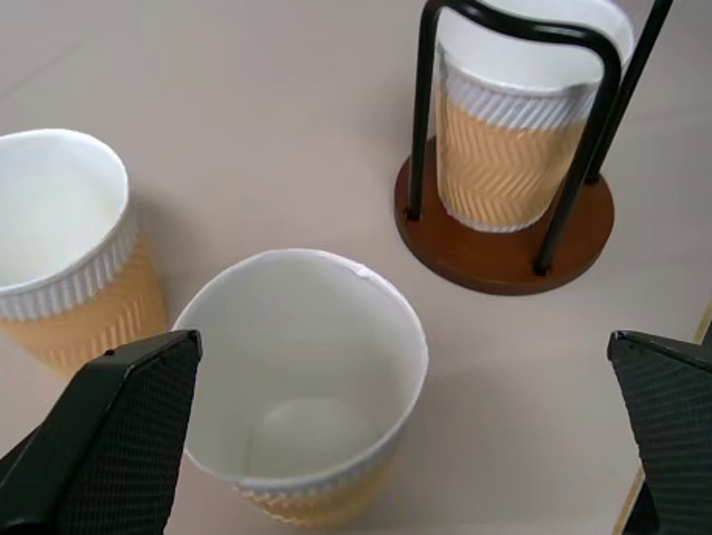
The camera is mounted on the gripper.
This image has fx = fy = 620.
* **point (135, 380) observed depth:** 3.0 inches.
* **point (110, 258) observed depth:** 8.1 inches.
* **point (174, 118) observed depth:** 14.5 inches.
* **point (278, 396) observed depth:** 9.8 inches.
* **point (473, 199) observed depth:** 11.1 inches.
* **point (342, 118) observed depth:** 14.2 inches.
